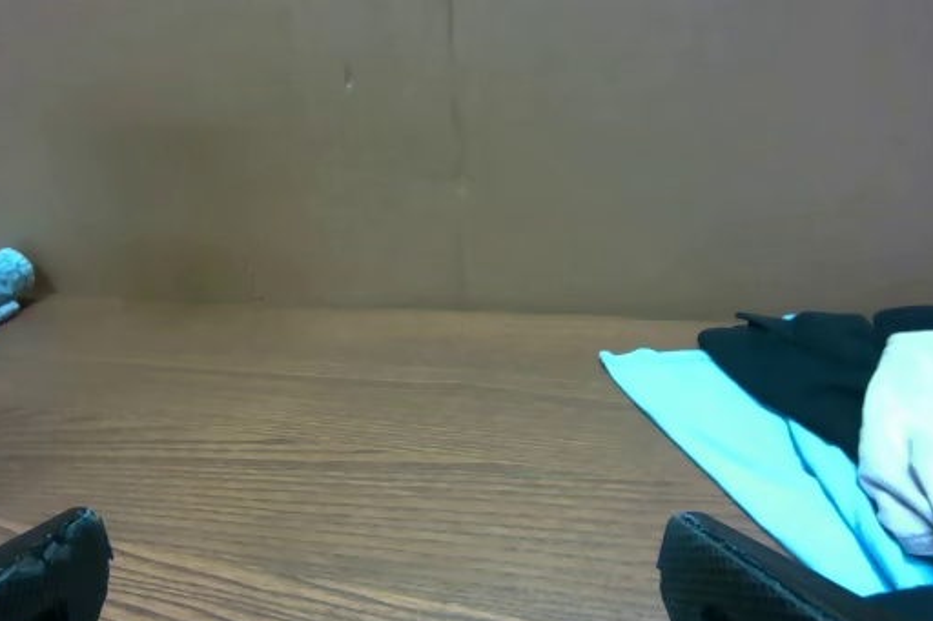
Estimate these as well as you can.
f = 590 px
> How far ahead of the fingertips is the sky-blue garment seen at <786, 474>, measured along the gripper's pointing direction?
Around 8.7 inches to go.
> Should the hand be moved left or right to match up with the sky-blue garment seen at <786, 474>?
Should be right.
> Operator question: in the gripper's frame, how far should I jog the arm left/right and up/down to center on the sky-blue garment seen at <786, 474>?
Go 9.8 inches right and 6.4 inches down.
